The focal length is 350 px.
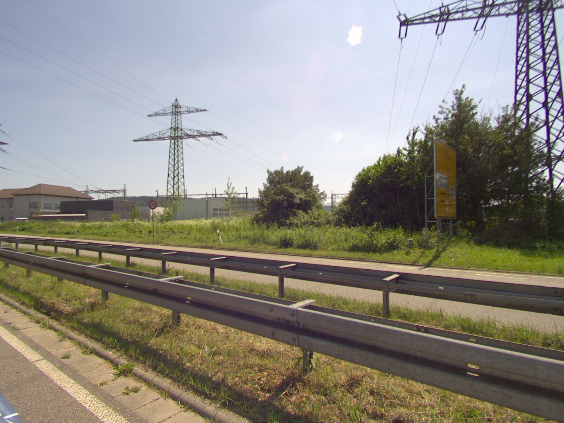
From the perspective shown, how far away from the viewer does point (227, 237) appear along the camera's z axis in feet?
83.5

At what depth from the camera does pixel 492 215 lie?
2322 cm

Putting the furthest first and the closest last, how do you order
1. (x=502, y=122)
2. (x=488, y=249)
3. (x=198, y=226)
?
(x=198, y=226)
(x=502, y=122)
(x=488, y=249)

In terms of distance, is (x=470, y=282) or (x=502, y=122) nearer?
(x=470, y=282)

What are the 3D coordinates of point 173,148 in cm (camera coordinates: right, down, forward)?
(-2052, -1152, 6545)

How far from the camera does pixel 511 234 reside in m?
19.2

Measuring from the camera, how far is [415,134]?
78.4ft

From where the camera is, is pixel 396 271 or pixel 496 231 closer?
pixel 396 271

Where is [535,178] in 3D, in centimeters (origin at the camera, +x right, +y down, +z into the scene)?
(1388, -178, 2015)

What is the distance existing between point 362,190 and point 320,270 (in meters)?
16.3

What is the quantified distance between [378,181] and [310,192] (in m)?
7.67

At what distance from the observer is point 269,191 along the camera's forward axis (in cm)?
3304

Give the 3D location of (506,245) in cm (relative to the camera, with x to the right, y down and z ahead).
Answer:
(1115, 162, 1821)

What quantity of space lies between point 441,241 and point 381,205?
9018mm

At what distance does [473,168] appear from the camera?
23.0m

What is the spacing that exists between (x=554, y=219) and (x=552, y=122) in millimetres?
11118

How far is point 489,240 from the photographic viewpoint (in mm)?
19706

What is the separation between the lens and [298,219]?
28.7m

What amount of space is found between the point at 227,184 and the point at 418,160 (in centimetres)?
1925

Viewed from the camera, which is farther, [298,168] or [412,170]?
[298,168]

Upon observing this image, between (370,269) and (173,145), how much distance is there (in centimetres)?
5788

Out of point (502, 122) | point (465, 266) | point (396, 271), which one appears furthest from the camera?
point (502, 122)

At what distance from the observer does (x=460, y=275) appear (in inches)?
457
